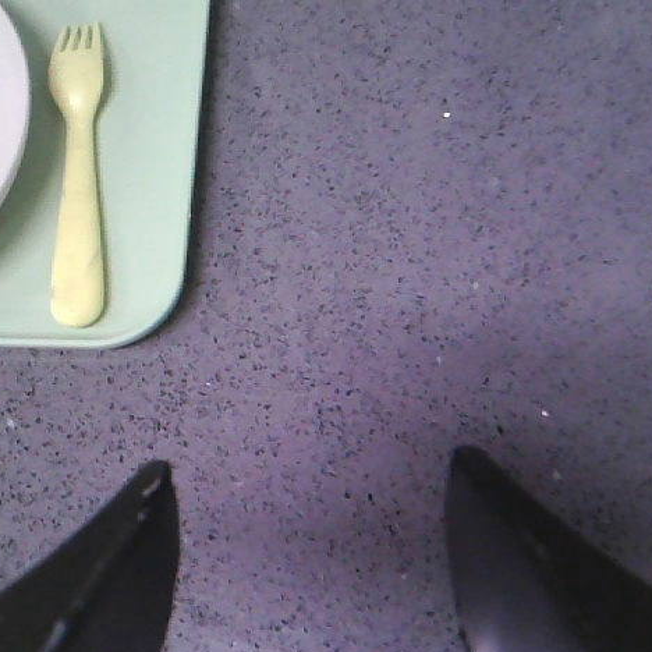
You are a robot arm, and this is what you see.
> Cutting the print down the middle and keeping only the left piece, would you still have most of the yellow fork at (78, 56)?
yes
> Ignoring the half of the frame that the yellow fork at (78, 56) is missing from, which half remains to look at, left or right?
left
